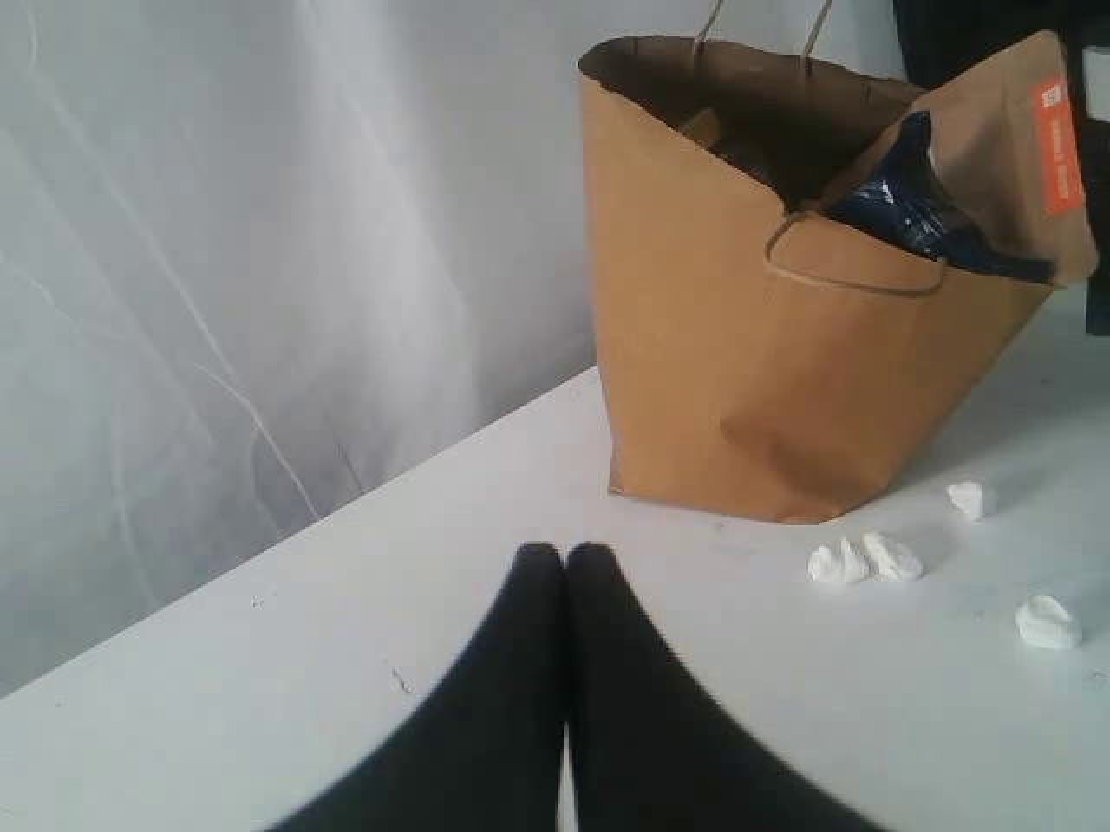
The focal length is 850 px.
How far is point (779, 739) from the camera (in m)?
0.375
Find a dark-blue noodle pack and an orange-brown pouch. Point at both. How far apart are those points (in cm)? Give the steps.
Dark-blue noodle pack: pixel (909, 198), depth ≈ 39.2 cm
Orange-brown pouch: pixel (1025, 156), depth ≈ 40.0 cm
Gap across the image ≈ 6.1 cm
Depth gap = 40.0 − 39.2 = 0.8 cm
Distance = √(gap across the image² + depth gap²) = √(6.1² + 0.8²) = 6.2 cm
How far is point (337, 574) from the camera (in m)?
0.653
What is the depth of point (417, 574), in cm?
61.2
